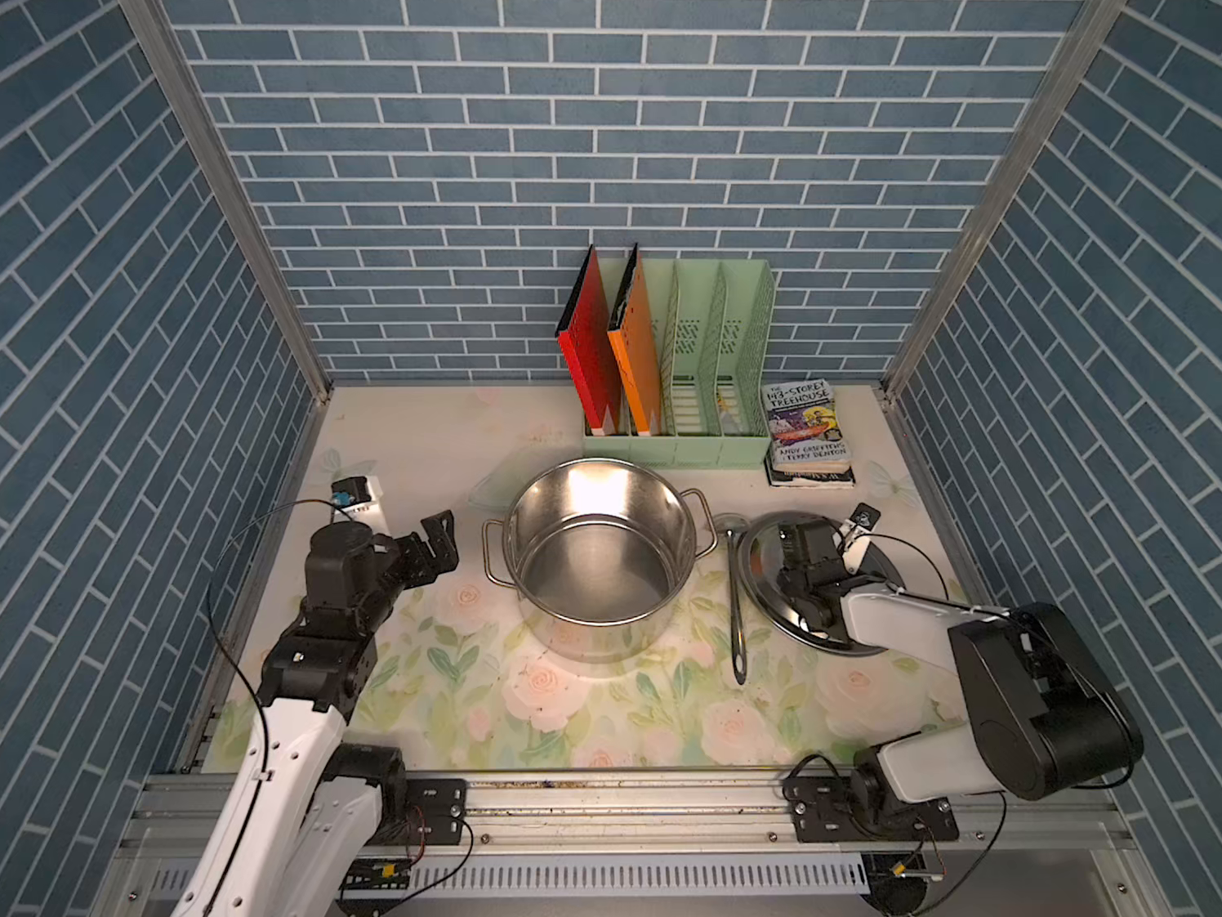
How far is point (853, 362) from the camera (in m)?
1.238
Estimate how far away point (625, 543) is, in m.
0.968
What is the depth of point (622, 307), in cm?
91.9
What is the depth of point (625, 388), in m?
0.952
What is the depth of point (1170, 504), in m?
0.683
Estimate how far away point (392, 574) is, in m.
0.655
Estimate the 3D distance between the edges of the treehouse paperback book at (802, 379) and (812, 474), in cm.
20.7
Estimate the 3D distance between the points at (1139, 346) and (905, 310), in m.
0.441
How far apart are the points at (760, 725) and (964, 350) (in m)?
0.736
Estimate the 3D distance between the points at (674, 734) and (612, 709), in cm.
8.9
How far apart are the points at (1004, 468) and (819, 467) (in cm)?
27.3
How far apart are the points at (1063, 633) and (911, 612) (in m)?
0.119
